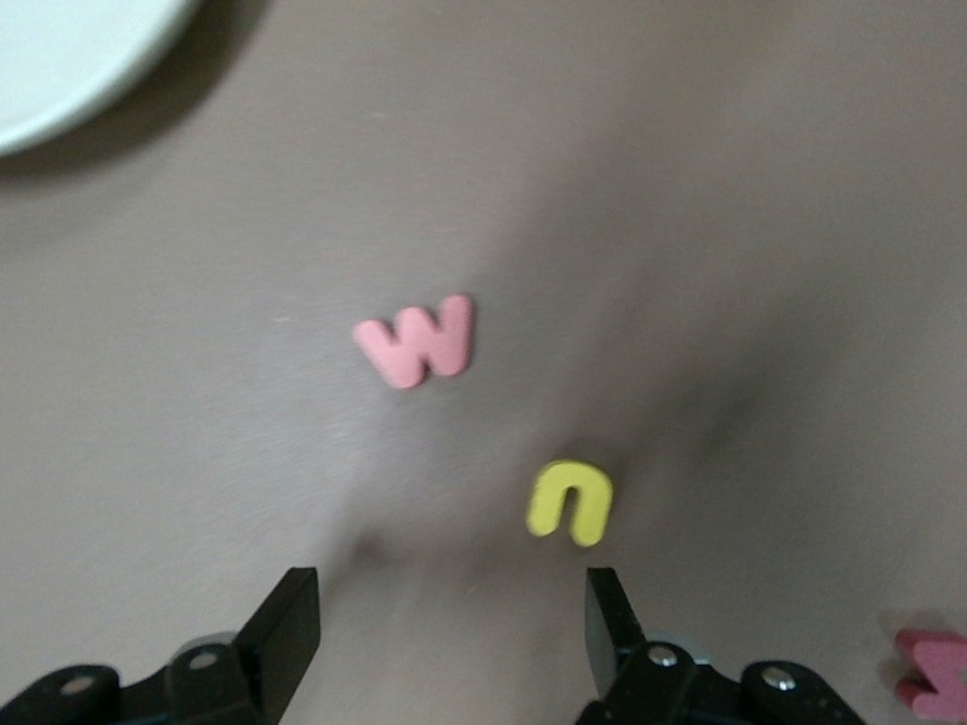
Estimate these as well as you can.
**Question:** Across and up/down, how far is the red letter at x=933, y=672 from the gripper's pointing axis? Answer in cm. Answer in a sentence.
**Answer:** Shift 15.0 cm right and 3.5 cm down.

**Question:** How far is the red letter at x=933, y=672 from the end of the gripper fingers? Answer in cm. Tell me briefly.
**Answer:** Approximately 15.5 cm.

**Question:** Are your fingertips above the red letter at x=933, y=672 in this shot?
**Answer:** Yes.

